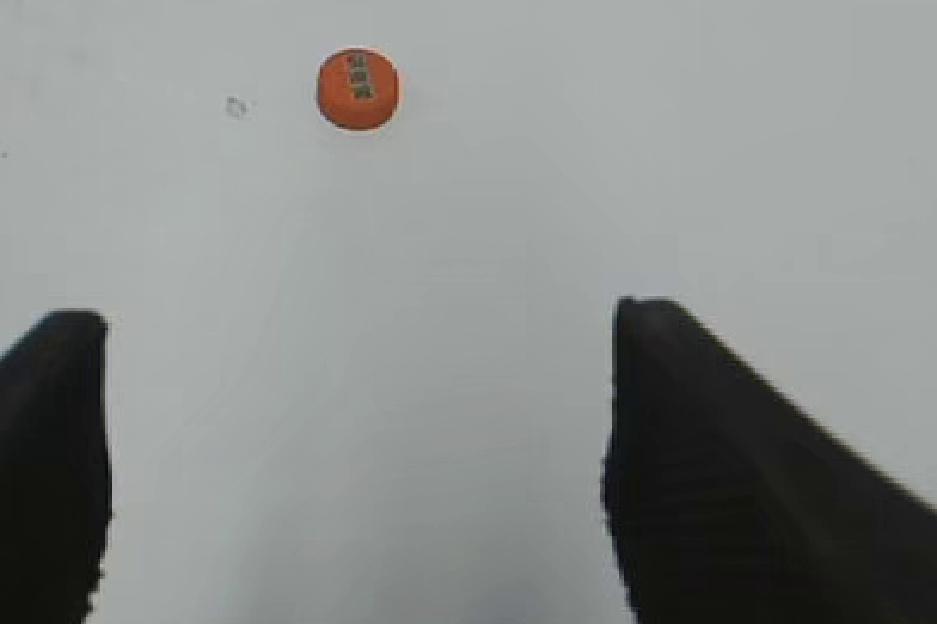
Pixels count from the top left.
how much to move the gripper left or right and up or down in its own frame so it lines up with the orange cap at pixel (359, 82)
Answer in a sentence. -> It's 0.3 centimeters right and 7.6 centimeters down in the gripper's frame.
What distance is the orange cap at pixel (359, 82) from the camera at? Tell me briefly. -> Somewhere near 41.4 centimeters.
